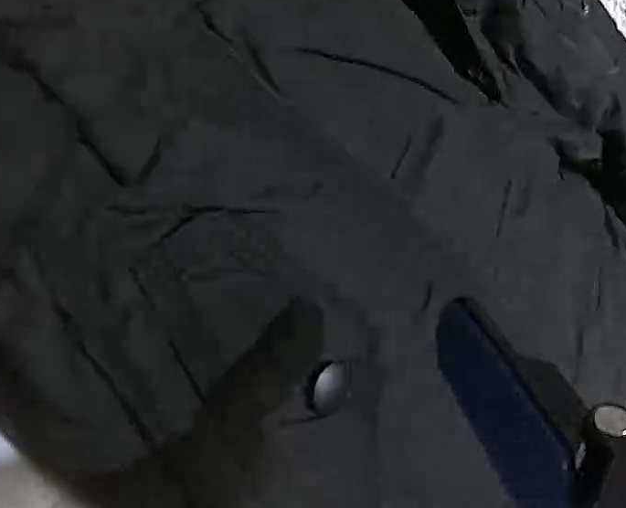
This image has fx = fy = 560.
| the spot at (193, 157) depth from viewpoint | 13.4 cm |
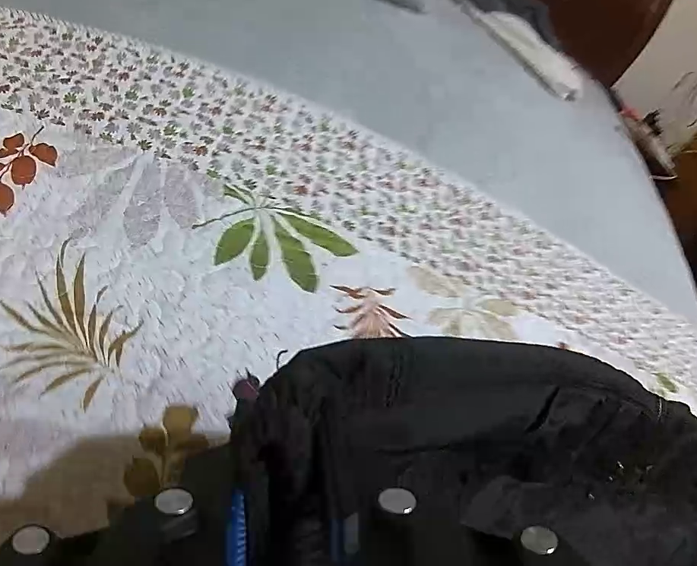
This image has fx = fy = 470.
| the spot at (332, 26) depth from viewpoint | 65.8 cm |
